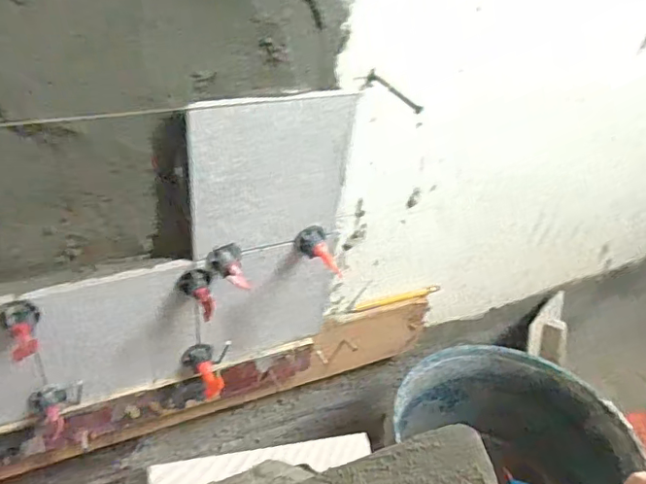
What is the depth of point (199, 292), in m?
0.486
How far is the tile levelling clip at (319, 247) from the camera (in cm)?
53.6
